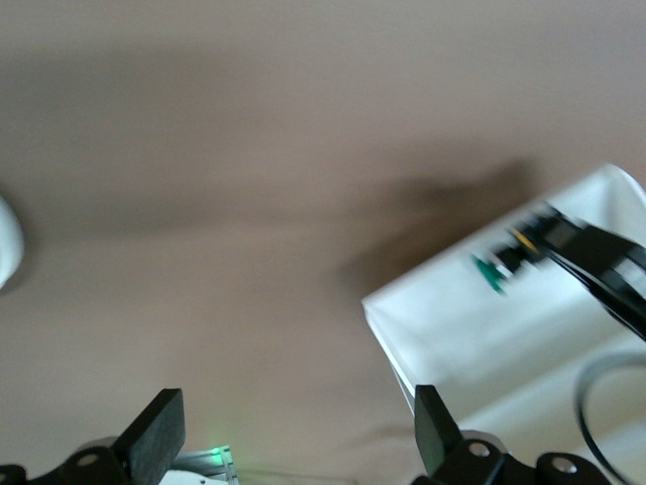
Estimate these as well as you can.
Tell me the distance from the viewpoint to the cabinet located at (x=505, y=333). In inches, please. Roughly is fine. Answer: 17 in
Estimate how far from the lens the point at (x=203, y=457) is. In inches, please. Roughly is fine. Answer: 22 in
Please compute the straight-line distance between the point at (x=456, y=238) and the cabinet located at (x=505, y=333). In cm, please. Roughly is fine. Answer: 12 cm
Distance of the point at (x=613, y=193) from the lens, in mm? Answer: 360 mm
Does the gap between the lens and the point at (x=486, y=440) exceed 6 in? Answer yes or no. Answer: no
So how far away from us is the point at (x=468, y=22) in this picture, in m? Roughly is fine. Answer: 0.32 m
